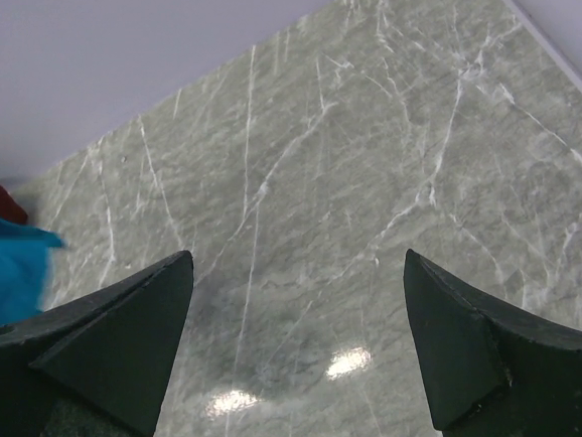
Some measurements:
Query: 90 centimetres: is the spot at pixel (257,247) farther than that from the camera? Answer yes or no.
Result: No
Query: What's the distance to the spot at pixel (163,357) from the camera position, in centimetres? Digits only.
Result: 12.2
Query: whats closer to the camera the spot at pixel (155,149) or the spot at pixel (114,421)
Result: spot at pixel (114,421)
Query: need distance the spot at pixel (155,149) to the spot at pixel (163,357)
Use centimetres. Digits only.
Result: 58.4
